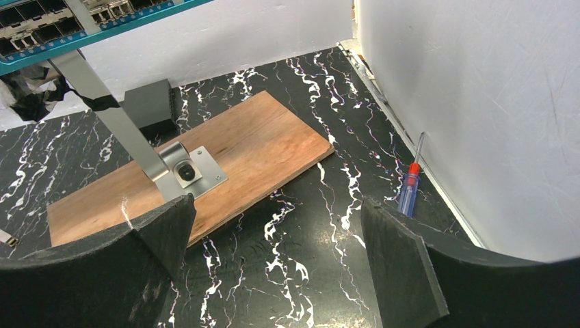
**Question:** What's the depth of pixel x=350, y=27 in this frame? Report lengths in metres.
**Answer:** 0.709

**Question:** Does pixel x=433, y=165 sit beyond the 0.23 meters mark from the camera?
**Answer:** Yep.

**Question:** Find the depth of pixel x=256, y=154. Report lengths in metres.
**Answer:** 0.502

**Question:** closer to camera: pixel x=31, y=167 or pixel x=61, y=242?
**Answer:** pixel x=61, y=242

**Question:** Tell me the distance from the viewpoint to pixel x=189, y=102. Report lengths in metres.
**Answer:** 0.650

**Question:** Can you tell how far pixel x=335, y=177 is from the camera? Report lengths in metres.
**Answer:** 0.465

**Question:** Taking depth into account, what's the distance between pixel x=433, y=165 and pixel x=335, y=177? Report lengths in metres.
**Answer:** 0.151

